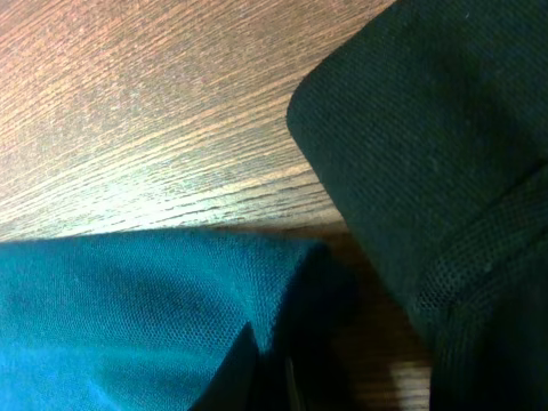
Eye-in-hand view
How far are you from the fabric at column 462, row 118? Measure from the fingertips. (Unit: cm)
6.9
